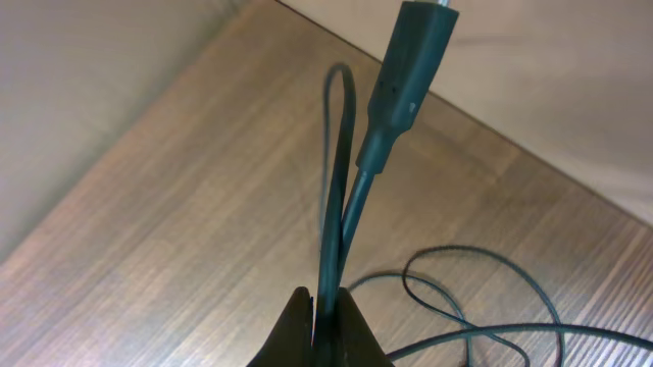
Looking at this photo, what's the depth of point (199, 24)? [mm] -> 425 mm from the camera.
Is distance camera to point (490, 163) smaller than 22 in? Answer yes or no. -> Yes
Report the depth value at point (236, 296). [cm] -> About 34.6 cm.
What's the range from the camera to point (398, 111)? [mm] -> It's 82 mm away.
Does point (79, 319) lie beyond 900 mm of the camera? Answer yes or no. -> No
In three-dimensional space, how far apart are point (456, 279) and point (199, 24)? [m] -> 0.427 m or so.
